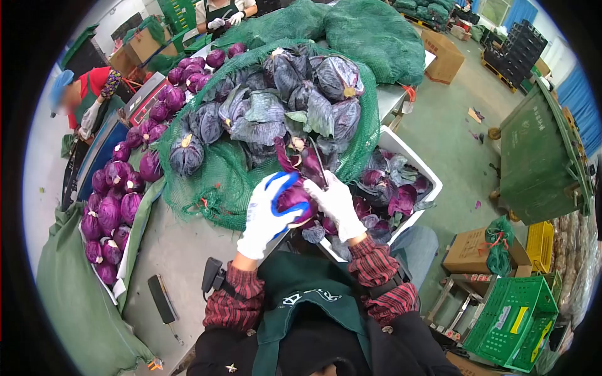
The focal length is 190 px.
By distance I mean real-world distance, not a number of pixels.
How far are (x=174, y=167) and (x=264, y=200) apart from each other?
0.368m

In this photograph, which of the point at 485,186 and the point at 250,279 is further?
the point at 485,186

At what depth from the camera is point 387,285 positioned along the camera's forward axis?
0.327 metres

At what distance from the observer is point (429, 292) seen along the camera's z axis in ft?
3.962

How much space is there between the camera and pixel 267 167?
0.503 meters

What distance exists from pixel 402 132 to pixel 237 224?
1.619 m

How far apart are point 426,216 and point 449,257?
37.7 cm

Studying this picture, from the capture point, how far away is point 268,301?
1.462 ft

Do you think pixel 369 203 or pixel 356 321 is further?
pixel 369 203

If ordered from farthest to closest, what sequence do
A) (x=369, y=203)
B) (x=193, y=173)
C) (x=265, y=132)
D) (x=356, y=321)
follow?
(x=369, y=203)
(x=193, y=173)
(x=265, y=132)
(x=356, y=321)

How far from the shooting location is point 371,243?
356 millimetres

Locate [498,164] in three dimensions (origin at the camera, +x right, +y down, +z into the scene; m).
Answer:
(2.031, -0.375, 1.413)

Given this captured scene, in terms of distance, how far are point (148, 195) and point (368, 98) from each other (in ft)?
2.531

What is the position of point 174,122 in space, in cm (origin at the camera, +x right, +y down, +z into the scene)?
(-42.4, -22.1, 41.8)

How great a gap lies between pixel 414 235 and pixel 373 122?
0.373 meters

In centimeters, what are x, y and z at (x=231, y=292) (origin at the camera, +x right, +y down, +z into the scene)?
(-16.5, 18.1, 30.9)

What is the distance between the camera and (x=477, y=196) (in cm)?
136.0

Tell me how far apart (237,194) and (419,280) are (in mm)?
585

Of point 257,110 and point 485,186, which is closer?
point 257,110

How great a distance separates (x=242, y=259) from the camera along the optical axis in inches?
12.95

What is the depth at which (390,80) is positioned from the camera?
1.951ft

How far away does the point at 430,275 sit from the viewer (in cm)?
121.4

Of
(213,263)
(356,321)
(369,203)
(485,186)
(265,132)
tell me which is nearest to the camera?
(356,321)
